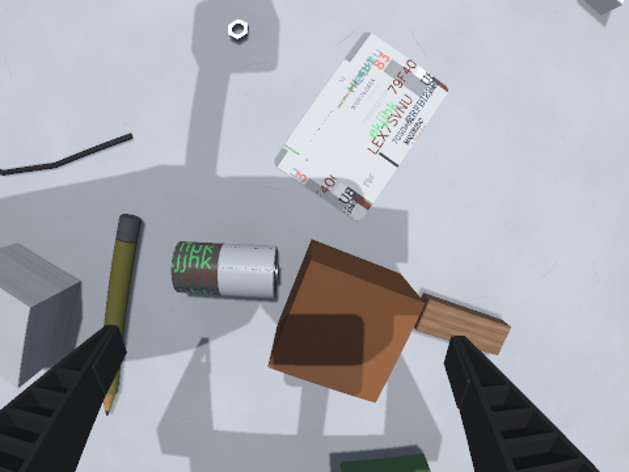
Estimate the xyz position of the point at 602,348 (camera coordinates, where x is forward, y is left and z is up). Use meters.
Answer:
(0.228, -0.194, -0.076)

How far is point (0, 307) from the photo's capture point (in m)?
0.167

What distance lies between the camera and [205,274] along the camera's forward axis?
192 mm

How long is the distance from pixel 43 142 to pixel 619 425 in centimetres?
44.5

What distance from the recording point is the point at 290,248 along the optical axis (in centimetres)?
21.6

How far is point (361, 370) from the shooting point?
0.173 meters

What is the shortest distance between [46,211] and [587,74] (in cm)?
33.4

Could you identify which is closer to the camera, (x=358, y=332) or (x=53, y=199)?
(x=358, y=332)

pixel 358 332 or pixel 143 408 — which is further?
pixel 143 408

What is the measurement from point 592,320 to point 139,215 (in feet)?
0.928

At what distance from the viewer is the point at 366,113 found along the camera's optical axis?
0.205 metres

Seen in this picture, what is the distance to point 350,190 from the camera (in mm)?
211

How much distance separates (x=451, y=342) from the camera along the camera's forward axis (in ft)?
0.356

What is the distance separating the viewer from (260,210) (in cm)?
21.3

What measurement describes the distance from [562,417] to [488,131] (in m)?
0.201

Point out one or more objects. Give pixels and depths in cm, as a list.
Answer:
- block [461,323]: 20.9 cm
- card [362,126]: 20.6 cm
- battery [226,269]: 19.2 cm
- cube [343,323]: 16.9 cm
- marker [121,283]: 20.7 cm
- nut [236,25]: 19.5 cm

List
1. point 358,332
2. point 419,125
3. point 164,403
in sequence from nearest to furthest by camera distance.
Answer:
point 358,332, point 419,125, point 164,403

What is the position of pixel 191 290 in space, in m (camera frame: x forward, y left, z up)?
(0.197, 0.060, -0.027)
